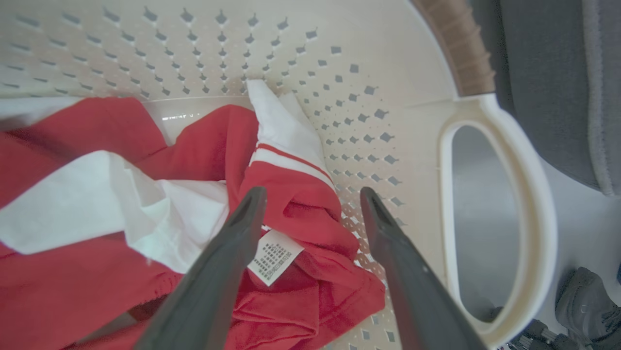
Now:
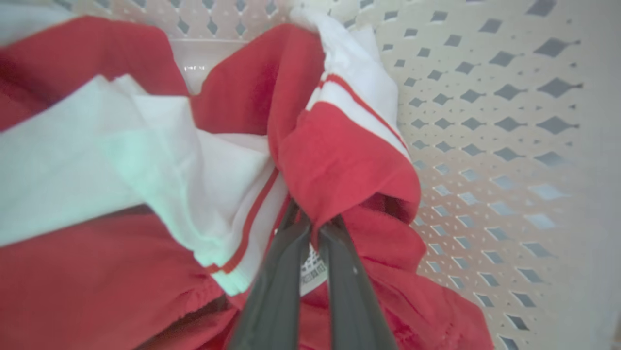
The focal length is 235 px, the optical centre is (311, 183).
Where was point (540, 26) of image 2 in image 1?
[359, 77]
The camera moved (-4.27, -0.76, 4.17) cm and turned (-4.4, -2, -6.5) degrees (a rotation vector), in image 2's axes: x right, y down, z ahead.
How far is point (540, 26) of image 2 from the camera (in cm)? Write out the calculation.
Match in image 1: (359, 77)
Lens distortion: too large to triangulate
Estimated depth ≈ 7.5 cm
